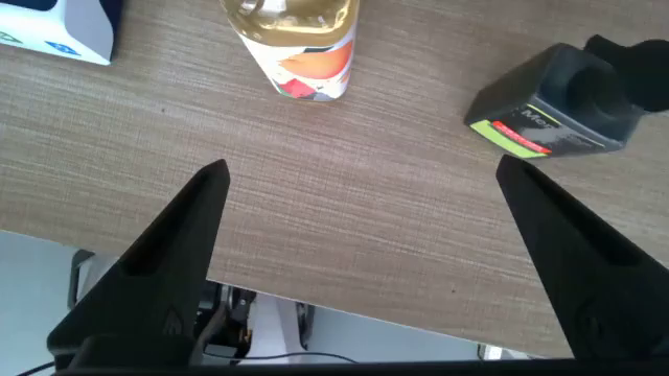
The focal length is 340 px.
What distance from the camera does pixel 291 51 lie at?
0.161 meters

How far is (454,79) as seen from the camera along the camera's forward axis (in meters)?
0.284

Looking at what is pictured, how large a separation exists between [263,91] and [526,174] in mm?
226

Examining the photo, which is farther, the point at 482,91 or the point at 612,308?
the point at 482,91

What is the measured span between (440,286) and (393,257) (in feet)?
0.154

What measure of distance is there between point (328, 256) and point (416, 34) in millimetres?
200

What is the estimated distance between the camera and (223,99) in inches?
11.14

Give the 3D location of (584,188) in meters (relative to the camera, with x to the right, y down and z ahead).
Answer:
(0.213, 0.003, 0.285)

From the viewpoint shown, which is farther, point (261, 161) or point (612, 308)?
point (261, 161)

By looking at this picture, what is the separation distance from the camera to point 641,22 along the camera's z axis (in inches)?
11.21

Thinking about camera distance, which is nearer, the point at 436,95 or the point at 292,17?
the point at 292,17

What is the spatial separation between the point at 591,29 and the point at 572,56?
0.506 feet

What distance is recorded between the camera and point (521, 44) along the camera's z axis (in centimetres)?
28.4

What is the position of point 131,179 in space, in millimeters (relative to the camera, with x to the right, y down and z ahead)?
(-170, -5, 284)

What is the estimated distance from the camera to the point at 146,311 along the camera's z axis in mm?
67

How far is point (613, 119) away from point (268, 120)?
22.7cm

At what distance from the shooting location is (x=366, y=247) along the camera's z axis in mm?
285

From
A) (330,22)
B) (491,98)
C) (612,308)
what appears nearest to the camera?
(612,308)

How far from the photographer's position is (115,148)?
0.930 ft

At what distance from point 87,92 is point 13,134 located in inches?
2.86

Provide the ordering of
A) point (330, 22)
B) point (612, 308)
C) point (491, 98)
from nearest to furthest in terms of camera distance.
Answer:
point (612, 308) → point (330, 22) → point (491, 98)

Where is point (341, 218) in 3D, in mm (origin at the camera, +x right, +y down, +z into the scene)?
(7, 28, 285)

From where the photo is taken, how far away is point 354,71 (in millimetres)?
283
